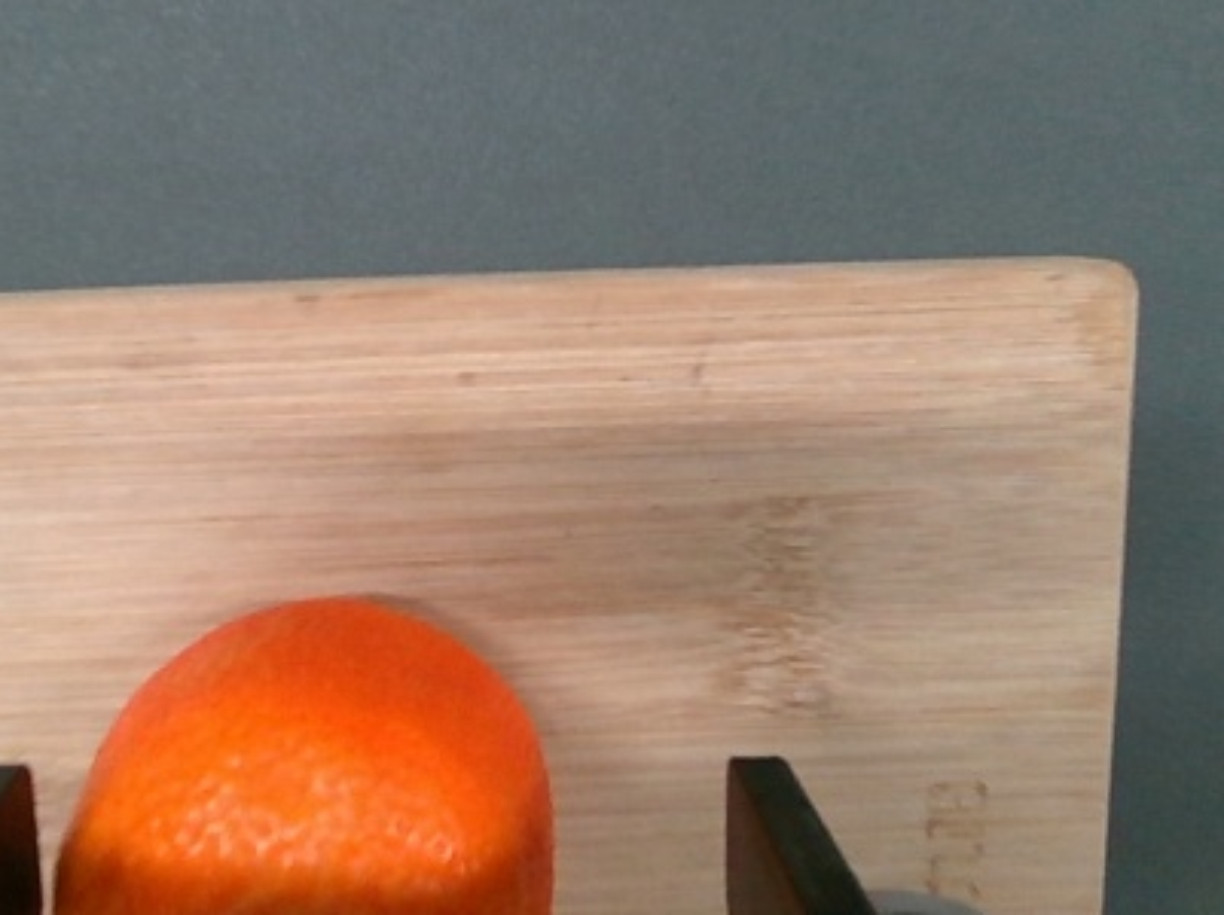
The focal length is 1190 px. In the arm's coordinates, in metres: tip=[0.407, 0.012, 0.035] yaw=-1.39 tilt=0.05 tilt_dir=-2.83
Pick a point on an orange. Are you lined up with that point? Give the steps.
Orange: at (309, 852)
Where the gripper would land: (387, 837)
Offset right in the picture ≈ -0.008 m
Offset up in the picture ≈ 0.012 m
Picture right, in the arm's axes = (cos(yaw), sin(yaw)) = (cos(-1.39), sin(-1.39)) = (0.180, -0.984)
Picture up, in the arm's axes = (-sin(yaw), cos(yaw)) = (0.984, 0.180)
Move = offset right * picture right + offset up * picture up = -0.008 * (0.180, -0.984) + 0.012 * (0.984, 0.180) = (0.010, 0.010) m
Goal = tip + move = (0.407, 0.012) + (0.010, 0.010) = (0.417, 0.022) m
Distance to move = sqrt(0.010^2 + 0.010^2) = 0.014 m
Lined up (within 0.02 m)? 0.014 < 0.02, so yes
